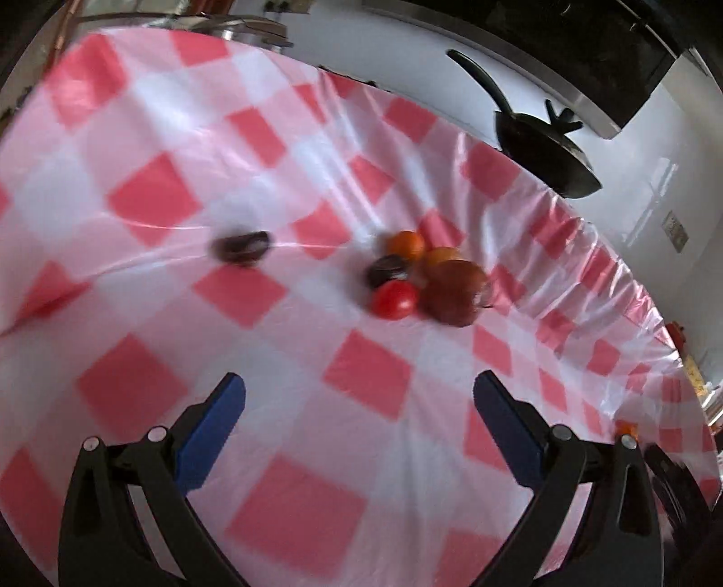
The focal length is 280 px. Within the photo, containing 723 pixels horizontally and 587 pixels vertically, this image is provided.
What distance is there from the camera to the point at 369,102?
281mm

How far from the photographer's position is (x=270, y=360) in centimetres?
16.4

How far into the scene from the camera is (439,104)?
70.8cm

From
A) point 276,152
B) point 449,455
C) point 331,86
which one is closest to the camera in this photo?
point 449,455

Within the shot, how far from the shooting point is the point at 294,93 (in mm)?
219

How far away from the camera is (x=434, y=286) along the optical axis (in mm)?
255

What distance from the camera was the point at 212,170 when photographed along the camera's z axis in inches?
6.40

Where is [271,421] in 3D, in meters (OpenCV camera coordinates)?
(-0.048, 0.068, 0.136)

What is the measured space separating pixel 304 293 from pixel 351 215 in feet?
0.37

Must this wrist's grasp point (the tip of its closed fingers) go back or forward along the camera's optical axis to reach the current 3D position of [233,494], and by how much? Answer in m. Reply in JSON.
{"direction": "back", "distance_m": 0.033}

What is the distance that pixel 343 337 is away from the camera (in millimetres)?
204

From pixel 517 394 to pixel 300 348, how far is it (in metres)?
0.22

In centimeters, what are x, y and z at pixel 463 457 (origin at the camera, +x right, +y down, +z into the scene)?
(7.3, 11.3, 16.3)

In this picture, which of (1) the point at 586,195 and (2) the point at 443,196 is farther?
(1) the point at 586,195

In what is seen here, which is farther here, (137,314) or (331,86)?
(331,86)

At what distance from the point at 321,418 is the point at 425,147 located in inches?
11.73

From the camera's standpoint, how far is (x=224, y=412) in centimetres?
8.5

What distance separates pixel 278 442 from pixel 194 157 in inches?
7.40

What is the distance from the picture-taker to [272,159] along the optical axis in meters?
0.20

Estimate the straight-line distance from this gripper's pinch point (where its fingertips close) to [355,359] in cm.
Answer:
6.3

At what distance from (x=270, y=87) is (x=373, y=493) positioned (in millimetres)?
326

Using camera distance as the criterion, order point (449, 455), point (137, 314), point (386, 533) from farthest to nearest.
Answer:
point (449, 455) > point (137, 314) > point (386, 533)

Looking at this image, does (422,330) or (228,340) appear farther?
(422,330)

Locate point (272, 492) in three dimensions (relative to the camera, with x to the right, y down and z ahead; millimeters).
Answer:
(-43, 96, 107)

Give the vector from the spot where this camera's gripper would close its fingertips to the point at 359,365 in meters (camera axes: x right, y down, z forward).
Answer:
(0.000, 0.013, 0.060)

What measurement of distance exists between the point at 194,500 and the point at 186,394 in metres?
0.06

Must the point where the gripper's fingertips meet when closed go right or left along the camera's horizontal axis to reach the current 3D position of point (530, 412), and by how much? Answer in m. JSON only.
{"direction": "right", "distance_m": 0.056}
